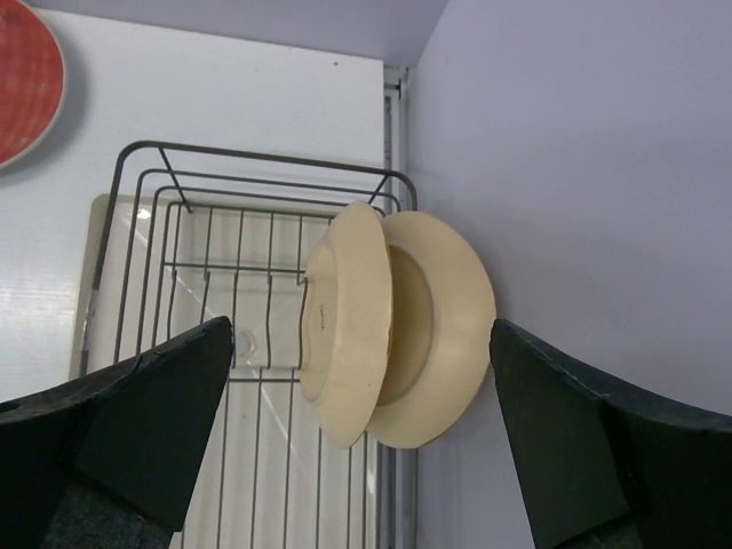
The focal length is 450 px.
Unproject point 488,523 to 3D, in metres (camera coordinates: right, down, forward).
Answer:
(0.091, 0.201, 0.357)

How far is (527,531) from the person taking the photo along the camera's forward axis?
1.006 ft

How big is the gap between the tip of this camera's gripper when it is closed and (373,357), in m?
0.15

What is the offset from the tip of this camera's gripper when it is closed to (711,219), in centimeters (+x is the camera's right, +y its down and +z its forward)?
(14.7, -4.1, 3.8)

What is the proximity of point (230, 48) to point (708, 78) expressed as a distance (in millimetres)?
503

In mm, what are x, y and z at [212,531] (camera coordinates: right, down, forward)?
(-154, 246, 422)

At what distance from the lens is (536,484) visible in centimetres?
10.6

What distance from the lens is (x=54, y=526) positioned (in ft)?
0.24

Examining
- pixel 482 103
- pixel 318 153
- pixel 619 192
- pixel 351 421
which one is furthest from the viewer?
pixel 318 153

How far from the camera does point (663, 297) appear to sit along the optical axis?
0.21 m

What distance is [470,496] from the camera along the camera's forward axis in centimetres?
38.4

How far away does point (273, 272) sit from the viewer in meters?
0.48

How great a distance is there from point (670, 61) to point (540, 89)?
109 mm

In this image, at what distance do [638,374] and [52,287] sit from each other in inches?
20.18

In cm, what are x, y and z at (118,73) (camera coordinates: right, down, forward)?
(-28.8, -22.2, 49.9)

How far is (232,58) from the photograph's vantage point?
0.53 meters

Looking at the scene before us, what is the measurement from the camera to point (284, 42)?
550 mm

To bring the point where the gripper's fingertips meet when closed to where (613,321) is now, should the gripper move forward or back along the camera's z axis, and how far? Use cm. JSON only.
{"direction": "forward", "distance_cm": 9.0}

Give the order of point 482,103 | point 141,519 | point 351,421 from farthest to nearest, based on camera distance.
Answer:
point 482,103 > point 351,421 > point 141,519

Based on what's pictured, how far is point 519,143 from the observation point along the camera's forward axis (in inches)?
13.18

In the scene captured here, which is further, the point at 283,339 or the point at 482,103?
the point at 283,339

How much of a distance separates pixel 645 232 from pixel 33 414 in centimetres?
24.4

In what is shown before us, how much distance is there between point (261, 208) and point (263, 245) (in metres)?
0.04

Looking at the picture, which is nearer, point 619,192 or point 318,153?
point 619,192

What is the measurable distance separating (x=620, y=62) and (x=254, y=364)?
39.4cm

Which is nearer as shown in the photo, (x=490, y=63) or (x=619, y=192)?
(x=619, y=192)

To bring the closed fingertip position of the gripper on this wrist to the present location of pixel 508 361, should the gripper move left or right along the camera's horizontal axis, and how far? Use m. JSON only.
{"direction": "right", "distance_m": 0.043}
